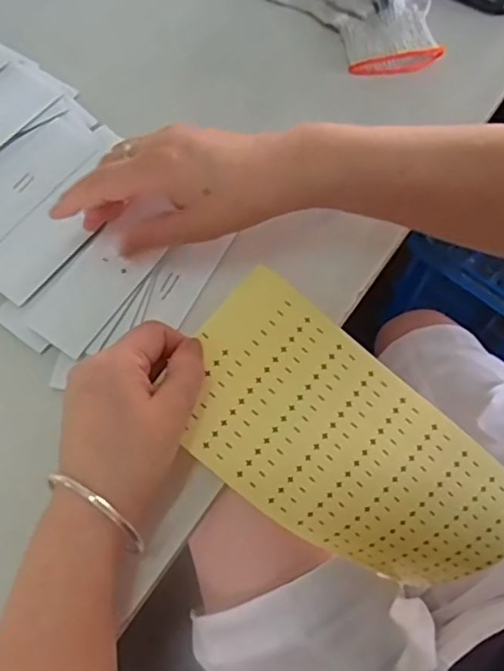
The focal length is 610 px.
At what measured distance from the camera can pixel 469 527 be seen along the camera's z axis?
388mm

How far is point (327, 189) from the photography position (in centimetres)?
34.7

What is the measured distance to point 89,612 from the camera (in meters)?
0.28

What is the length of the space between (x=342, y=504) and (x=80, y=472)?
0.15 m

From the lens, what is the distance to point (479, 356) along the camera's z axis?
62.5 centimetres

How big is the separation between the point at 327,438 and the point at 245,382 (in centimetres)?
5.8

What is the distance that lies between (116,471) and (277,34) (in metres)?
0.39

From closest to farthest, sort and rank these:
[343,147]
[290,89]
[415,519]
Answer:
[343,147] < [415,519] < [290,89]

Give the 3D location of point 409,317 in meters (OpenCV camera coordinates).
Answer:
(0.176, -0.020, 0.690)

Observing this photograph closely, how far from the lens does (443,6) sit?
505 millimetres

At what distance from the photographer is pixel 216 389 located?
1.141 feet

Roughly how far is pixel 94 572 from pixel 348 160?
250 mm

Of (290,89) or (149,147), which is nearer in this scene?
(149,147)

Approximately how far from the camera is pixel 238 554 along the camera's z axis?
0.38 metres

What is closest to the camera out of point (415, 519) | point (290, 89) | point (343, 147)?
point (343, 147)

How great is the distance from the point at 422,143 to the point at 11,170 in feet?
0.91

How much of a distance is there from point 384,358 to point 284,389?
12.79 inches

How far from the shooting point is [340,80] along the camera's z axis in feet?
1.58

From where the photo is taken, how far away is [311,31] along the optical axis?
0.50 meters

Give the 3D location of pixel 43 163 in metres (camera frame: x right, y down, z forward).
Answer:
(-0.148, -0.122, 0.429)

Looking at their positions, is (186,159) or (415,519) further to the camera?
(415,519)

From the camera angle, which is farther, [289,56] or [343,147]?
[289,56]

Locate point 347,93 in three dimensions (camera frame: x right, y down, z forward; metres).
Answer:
(0.074, -0.189, 0.481)
